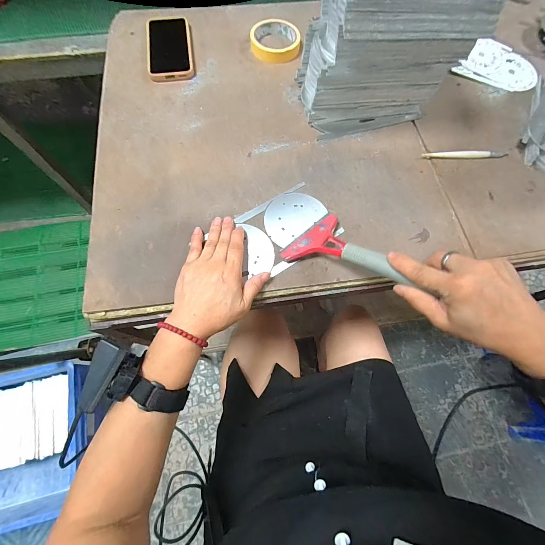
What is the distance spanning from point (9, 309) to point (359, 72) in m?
1.339

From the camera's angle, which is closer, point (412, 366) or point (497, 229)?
point (497, 229)

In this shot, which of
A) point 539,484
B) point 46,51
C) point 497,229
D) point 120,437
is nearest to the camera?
point 120,437

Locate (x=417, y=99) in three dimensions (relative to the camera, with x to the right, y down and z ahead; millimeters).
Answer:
(234, -280, 443)

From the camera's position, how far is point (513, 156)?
463 millimetres

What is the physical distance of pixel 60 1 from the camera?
2.302 ft

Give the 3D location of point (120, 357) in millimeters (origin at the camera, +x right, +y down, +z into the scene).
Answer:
(-154, 86, 277)

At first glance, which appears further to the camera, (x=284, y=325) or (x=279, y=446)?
(x=284, y=325)

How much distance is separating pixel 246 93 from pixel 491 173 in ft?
1.427

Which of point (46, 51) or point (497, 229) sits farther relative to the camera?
point (46, 51)

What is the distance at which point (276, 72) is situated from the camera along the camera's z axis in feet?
1.667

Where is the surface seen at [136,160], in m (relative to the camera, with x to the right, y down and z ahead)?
(-0.213, -0.176, 0.428)

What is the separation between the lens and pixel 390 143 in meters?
0.463

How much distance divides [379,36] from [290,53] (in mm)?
233

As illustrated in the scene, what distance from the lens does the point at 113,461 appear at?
258mm

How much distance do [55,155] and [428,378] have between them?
4.839 ft

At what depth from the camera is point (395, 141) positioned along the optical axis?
46.6 centimetres

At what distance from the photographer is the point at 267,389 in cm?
48.6

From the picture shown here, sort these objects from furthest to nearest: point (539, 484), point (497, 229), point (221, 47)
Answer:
point (539, 484)
point (221, 47)
point (497, 229)

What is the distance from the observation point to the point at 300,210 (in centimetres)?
40.6

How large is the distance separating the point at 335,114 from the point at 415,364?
980 millimetres

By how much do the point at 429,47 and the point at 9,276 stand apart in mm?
1452

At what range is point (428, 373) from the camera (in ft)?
3.449
